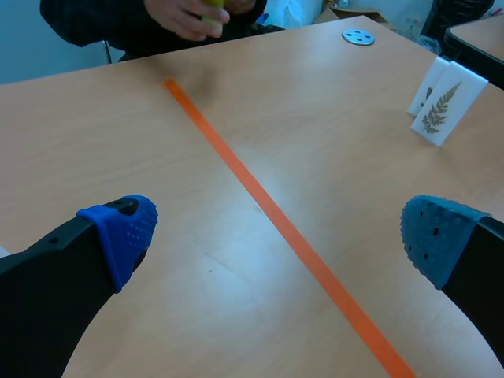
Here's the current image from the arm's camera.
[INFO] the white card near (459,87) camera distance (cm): 43
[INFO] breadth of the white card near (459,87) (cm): 5
